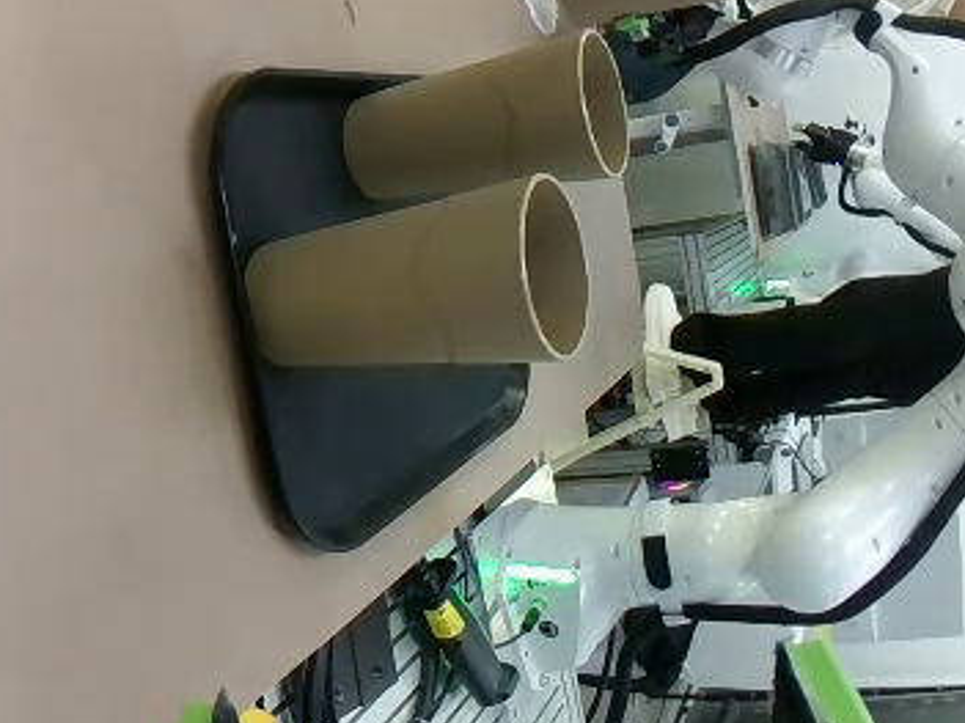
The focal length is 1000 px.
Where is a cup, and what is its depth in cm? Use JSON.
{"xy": [526, 111], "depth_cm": 51.9}
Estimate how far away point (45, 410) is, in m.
0.349
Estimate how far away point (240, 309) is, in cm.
47.0
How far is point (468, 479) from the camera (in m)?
0.713
